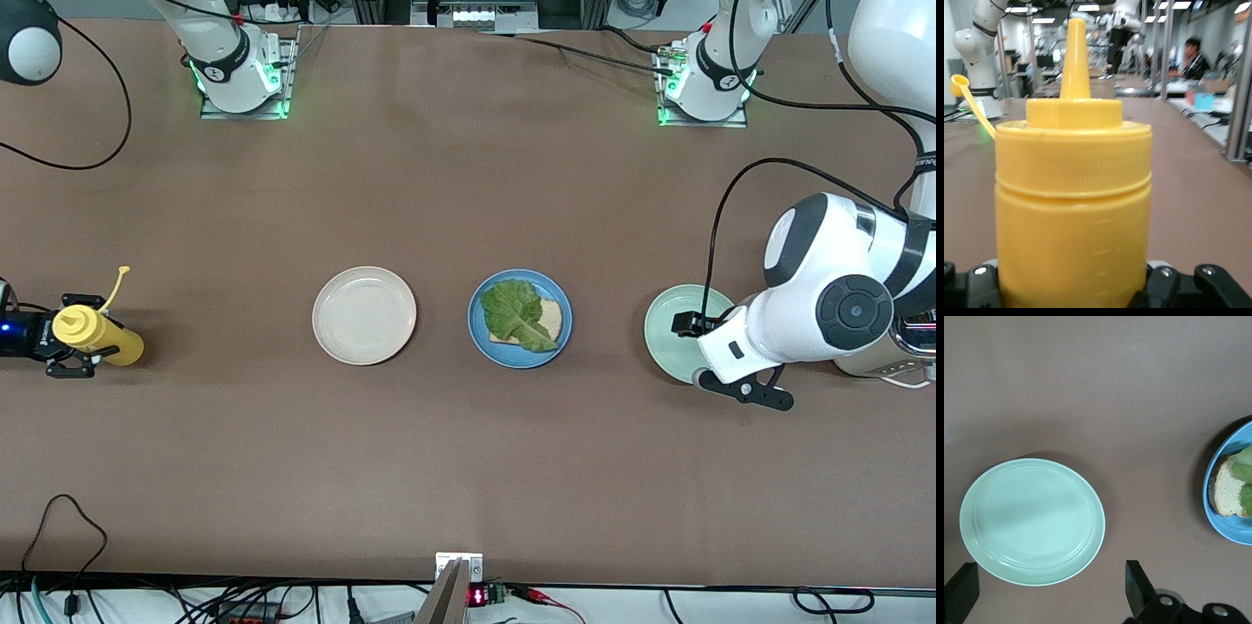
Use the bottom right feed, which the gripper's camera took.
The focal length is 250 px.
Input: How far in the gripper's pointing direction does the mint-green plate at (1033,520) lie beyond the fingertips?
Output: 0.196 m
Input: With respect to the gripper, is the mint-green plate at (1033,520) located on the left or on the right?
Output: left
